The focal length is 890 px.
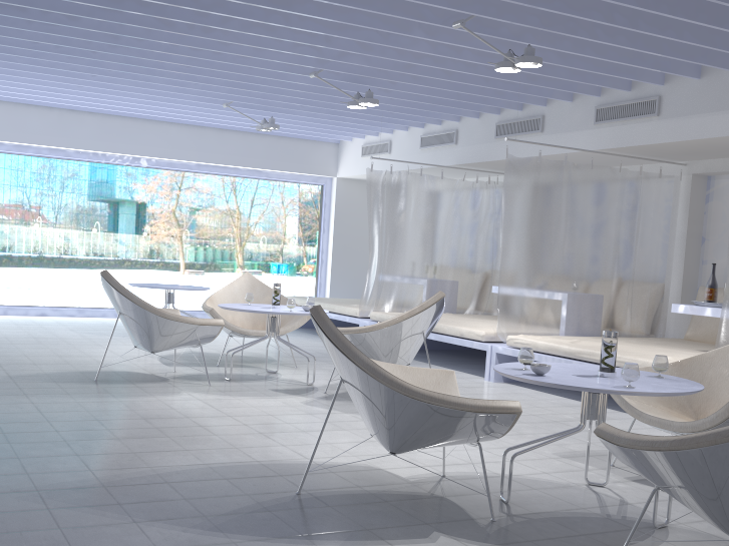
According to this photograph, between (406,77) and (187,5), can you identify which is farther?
(406,77)

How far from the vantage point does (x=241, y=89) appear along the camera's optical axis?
8.47 metres

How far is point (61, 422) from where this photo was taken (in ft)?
14.9

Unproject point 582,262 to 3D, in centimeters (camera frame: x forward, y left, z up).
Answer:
(768, -186, 8)

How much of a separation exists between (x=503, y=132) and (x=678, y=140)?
7.25ft

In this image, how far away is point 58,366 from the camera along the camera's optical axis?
6.52 meters

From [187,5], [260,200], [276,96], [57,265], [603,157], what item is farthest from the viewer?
[260,200]

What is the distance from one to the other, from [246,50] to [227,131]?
14.6ft

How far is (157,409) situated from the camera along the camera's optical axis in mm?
5087

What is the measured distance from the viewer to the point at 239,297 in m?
7.71

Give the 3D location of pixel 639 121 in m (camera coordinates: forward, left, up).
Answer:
(7.41, -2.24, 1.23)

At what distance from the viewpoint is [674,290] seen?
8258 mm

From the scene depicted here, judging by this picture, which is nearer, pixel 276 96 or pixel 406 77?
pixel 406 77

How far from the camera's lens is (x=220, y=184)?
1319 cm

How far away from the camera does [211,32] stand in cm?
647

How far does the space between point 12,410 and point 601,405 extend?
10.2 ft

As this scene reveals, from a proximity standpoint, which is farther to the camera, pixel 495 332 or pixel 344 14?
pixel 495 332

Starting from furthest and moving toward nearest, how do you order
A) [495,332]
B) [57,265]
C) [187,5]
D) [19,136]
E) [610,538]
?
1. [57,265]
2. [19,136]
3. [495,332]
4. [187,5]
5. [610,538]

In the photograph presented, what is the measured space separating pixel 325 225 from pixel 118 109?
3258 mm

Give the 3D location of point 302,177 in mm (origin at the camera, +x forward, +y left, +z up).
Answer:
(12044, 841, 1280)

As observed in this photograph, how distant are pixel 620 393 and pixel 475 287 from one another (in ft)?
22.0

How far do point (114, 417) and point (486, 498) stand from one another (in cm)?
219

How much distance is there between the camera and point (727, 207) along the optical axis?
26.4ft
